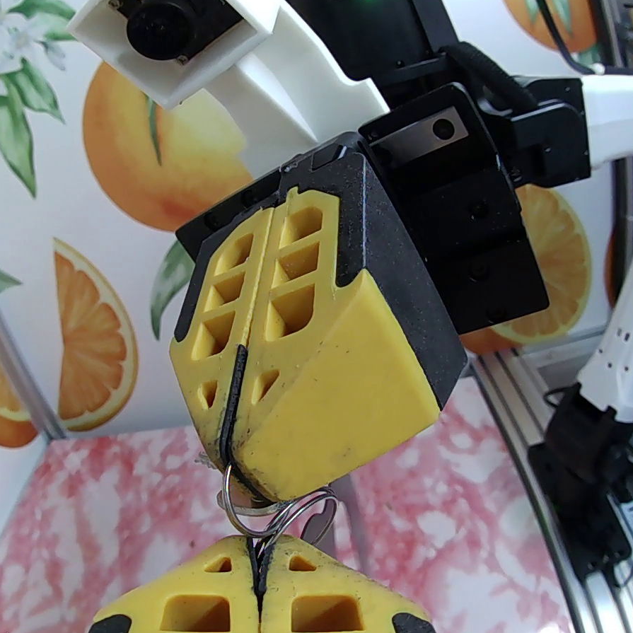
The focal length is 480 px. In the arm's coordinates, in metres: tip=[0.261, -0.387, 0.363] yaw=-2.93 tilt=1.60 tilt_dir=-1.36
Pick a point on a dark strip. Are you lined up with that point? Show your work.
Dark strip: pixel (256, 566)
Spot straight below the gripper: (234, 541)
Gap right in the image ≈ 0.006 m
Gap up in the image ≈ -0.013 m
Image right, in the arm's axes = (cos(yaw), sin(yaw)) = (cos(-2.93), sin(-2.93)) = (-0.978, -0.210)
Image up, in the arm's axes = (-sin(yaw), cos(yaw)) = (0.210, -0.978)
Move = gap right * image right + gap up * image up = 0.006 * (-0.978, -0.210) + (-0.013) * (0.210, -0.978) = (-0.009, 0.011) m
New position = tip + move = (0.261, -0.387) + (-0.009, 0.011) = (0.252, -0.376) m
Distance to move = sqrt((-0.009)^2 + 0.011^2) = 0.014 m
Lined up (within 0.02 m)? 0.014 < 0.02, so yes
